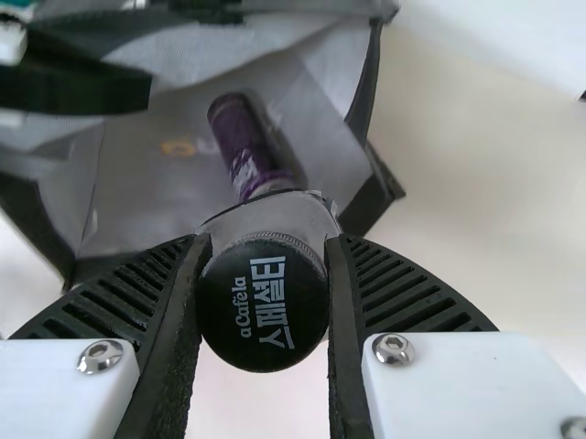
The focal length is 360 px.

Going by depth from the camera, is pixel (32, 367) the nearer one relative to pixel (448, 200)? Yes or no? yes
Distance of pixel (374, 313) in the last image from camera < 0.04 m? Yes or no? no
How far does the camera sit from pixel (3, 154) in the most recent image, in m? 0.205
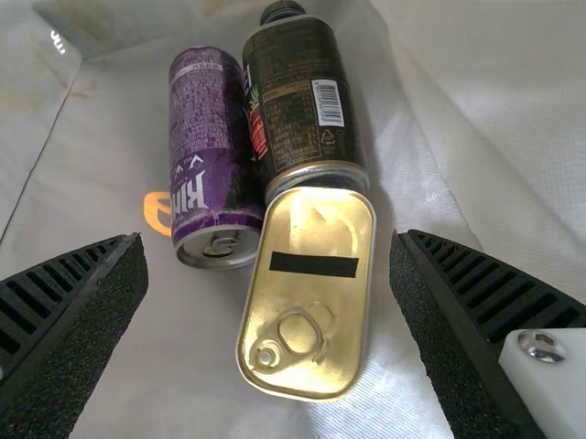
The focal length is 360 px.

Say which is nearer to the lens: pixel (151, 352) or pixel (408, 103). pixel (151, 352)
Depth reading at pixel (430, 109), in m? 0.255
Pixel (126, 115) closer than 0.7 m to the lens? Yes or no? yes
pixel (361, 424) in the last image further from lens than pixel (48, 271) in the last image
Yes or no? yes
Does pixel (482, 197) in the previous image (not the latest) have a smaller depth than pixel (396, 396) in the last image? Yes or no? no
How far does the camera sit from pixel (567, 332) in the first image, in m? 0.304
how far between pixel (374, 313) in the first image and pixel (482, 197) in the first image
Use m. 0.331
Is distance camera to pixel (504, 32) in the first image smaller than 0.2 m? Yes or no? no
